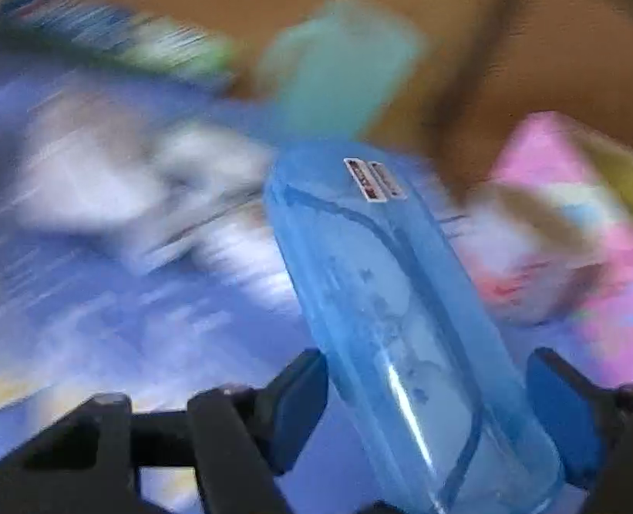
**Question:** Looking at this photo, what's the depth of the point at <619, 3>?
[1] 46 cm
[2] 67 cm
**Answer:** [1] 46 cm

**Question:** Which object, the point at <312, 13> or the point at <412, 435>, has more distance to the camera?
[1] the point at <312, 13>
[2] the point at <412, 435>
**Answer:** [1] the point at <312, 13>

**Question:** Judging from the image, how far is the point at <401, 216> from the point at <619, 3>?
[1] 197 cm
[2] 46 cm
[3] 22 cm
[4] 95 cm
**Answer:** [2] 46 cm

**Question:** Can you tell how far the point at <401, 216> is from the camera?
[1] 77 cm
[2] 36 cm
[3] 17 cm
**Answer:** [3] 17 cm

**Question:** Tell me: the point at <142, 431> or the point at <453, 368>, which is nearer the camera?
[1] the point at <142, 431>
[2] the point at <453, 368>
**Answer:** [1] the point at <142, 431>

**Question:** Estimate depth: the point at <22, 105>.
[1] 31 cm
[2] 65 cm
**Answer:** [1] 31 cm

